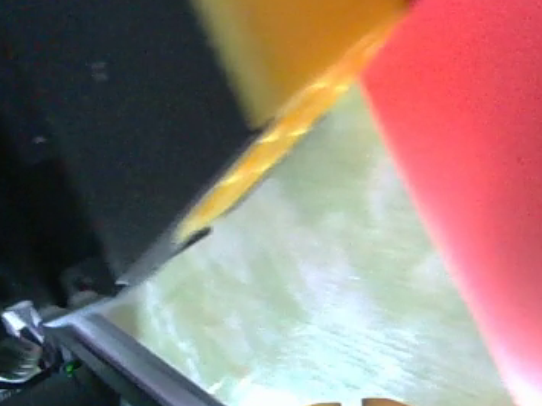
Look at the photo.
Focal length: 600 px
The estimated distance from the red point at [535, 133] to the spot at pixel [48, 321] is 9.5 cm.
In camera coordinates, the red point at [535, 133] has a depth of 9.7 cm.
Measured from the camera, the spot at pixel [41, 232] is 11.3 cm away.
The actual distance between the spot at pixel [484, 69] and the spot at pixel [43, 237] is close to 8.5 cm.
